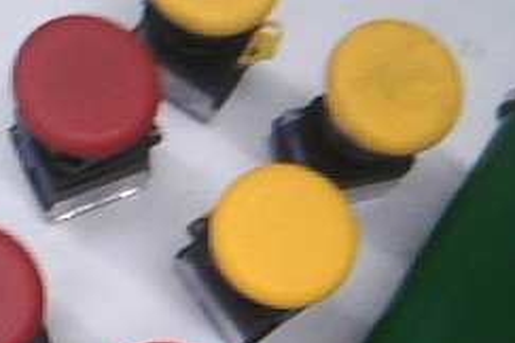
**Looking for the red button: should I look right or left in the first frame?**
left

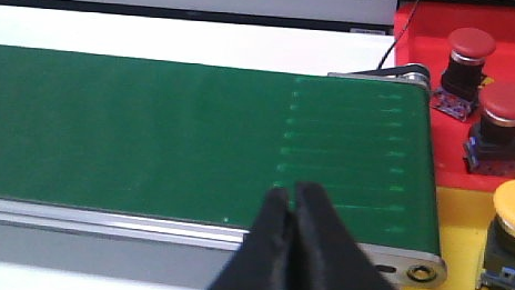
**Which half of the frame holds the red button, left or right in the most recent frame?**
right

